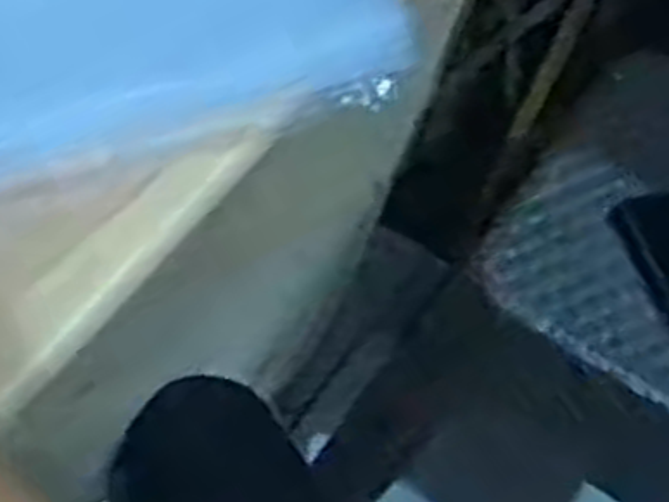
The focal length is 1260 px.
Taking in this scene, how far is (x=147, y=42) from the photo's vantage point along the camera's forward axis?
658mm

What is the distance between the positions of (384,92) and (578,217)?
1.091ft

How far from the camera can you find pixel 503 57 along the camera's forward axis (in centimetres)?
127.5

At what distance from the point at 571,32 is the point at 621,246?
402 millimetres

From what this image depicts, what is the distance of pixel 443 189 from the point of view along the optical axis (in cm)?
139.3

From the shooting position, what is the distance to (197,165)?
0.536 m

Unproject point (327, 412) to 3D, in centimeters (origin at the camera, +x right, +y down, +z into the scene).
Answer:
(-0.7, 15.0, 117.2)

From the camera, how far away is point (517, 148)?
132.9cm

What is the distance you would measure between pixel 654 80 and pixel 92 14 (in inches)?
26.80

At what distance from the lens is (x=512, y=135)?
1326mm

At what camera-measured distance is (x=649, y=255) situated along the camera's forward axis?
2.837 ft

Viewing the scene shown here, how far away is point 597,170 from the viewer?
92.2 cm

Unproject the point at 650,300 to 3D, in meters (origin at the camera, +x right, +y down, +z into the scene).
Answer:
(0.200, 0.033, 0.853)

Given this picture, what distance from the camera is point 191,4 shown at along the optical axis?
2.127 feet

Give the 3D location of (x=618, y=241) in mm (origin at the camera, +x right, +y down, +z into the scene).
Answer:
(183, -5, 868)

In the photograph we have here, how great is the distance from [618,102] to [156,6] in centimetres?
70.1
